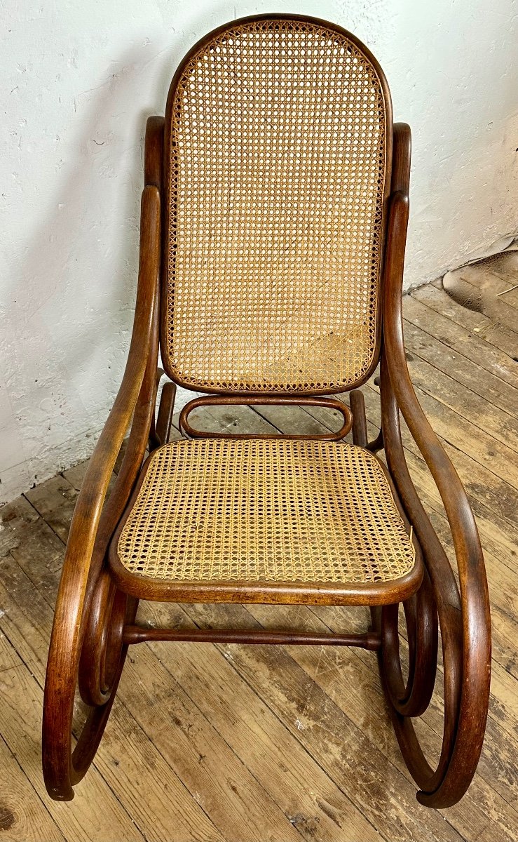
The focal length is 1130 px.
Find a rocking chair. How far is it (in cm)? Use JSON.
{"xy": [290, 338], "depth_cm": 196.2}
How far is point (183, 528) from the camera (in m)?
1.693
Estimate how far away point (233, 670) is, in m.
1.942
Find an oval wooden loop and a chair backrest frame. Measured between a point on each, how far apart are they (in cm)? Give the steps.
Oval wooden loop: pixel (266, 400), depth ≈ 196.0 cm
Chair backrest frame: pixel (171, 212), depth ≈ 187.5 cm
Gap across the image ≈ 34.8 cm
Depth gap = 196.0 - 187.5 = 8.5 cm
Straight-line distance = √(gap across the image² + depth gap²) = √(34.8² + 8.5²) = 35.8 cm
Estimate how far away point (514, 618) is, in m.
2.030
